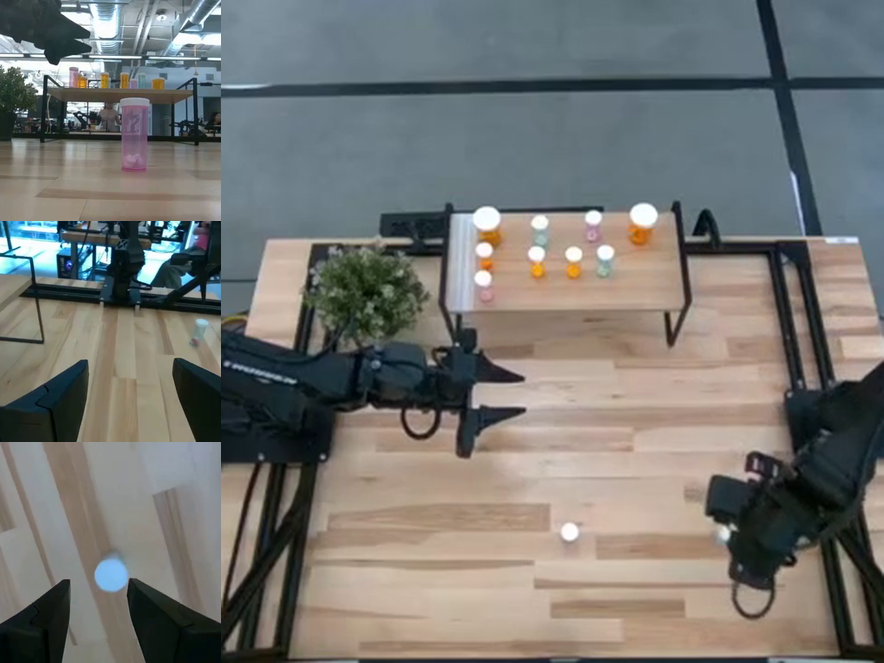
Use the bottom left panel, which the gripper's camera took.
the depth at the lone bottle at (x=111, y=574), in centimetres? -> 15.5 centimetres
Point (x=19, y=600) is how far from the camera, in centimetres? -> 22.6 centimetres
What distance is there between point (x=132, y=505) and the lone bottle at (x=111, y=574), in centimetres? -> 8.3 centimetres
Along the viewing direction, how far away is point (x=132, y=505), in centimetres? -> 20.2 centimetres
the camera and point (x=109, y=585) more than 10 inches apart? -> Nope
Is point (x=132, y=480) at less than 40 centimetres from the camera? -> Yep
